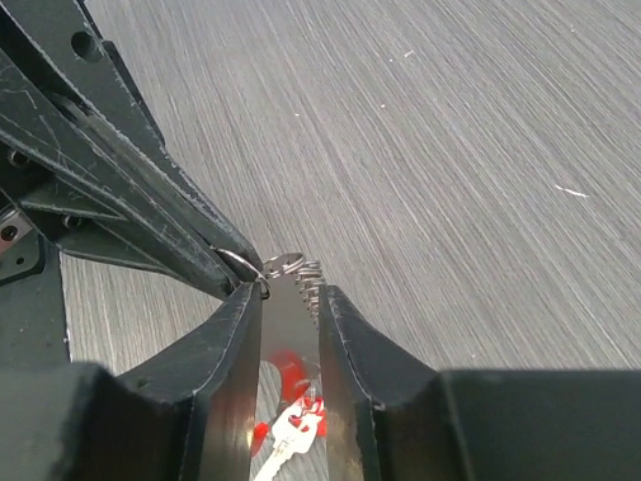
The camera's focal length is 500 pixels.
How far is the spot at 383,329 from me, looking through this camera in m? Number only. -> 0.325
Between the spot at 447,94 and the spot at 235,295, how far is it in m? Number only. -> 0.344
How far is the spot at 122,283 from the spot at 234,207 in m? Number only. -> 0.100
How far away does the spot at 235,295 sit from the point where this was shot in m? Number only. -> 0.132
